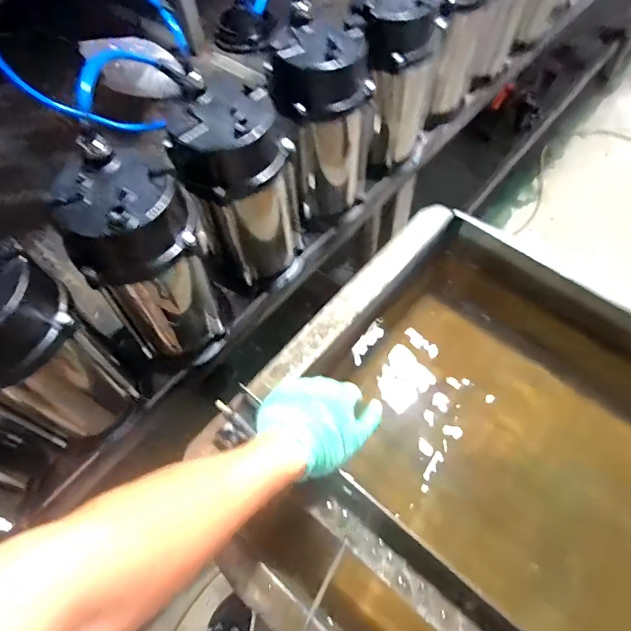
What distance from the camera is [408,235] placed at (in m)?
0.685

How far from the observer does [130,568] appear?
258mm

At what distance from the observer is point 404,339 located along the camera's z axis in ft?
2.649

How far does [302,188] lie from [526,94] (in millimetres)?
1715

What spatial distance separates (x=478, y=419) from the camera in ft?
2.393

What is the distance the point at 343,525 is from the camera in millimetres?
486

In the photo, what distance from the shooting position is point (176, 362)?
0.587m

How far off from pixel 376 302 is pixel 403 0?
379mm

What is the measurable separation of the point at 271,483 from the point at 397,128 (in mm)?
535

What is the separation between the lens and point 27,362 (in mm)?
372

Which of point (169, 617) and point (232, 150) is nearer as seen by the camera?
point (232, 150)

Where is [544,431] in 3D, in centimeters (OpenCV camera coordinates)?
(36.8, 18.6, 72.0)

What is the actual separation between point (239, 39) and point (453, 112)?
46.8 centimetres

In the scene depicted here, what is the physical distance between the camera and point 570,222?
168.9 cm

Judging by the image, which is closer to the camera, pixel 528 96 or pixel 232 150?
pixel 232 150

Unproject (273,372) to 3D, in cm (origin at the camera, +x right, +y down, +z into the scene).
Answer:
(-5.5, 7.4, 58.6)

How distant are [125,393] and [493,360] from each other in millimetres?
581

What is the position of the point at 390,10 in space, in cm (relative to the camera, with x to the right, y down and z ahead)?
(9.0, -36.5, 53.6)

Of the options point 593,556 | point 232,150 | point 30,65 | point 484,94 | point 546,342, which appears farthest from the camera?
point 30,65

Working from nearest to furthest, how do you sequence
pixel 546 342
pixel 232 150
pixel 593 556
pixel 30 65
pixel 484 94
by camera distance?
pixel 232 150 → pixel 593 556 → pixel 546 342 → pixel 484 94 → pixel 30 65

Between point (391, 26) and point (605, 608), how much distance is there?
2.579 feet

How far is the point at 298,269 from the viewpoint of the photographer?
65.4 centimetres

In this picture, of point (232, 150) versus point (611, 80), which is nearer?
point (232, 150)
